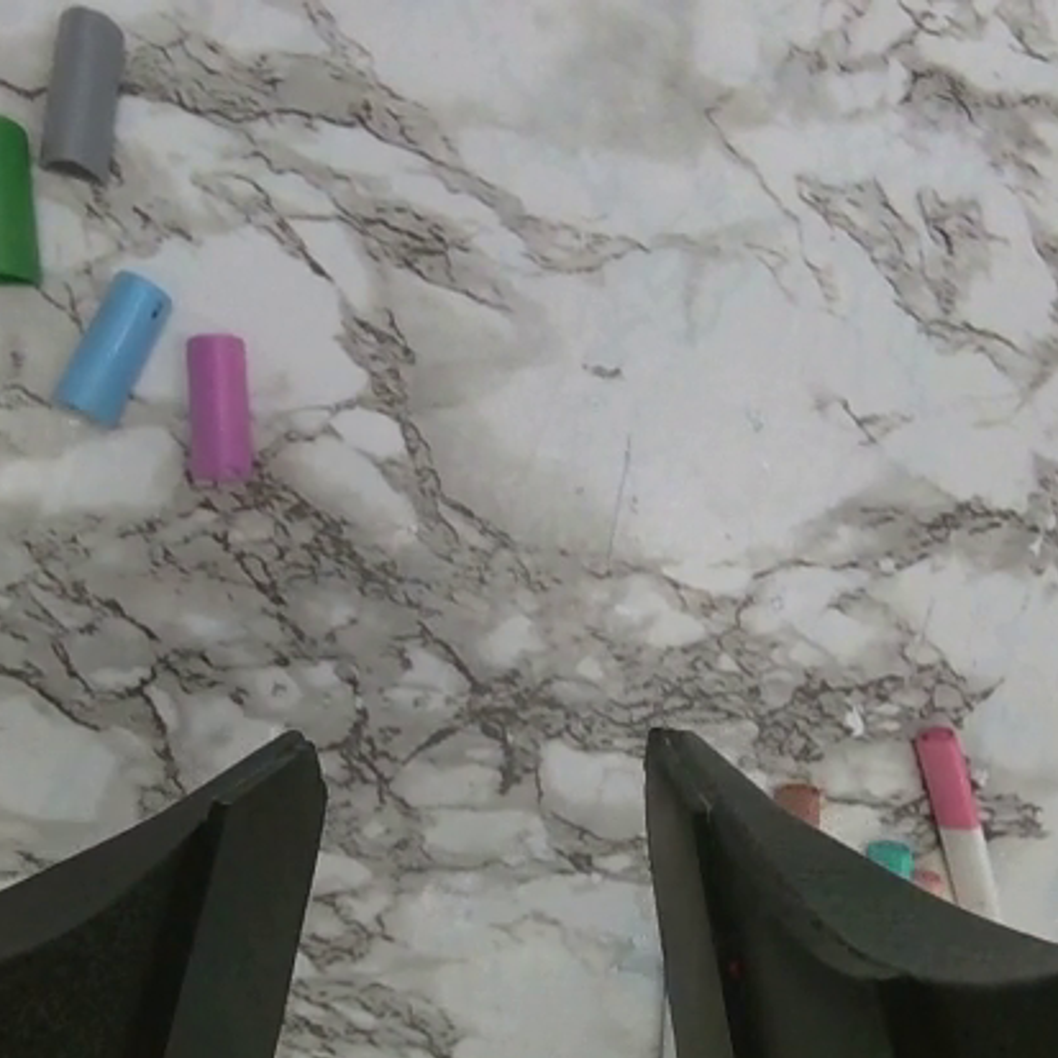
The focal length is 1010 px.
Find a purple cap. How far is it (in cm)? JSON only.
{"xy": [216, 357], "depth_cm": 21.1}
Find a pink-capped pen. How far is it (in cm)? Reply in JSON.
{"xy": [938, 749], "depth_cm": 30.1}
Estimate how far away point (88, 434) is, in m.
0.21
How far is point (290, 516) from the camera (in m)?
0.23
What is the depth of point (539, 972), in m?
0.27
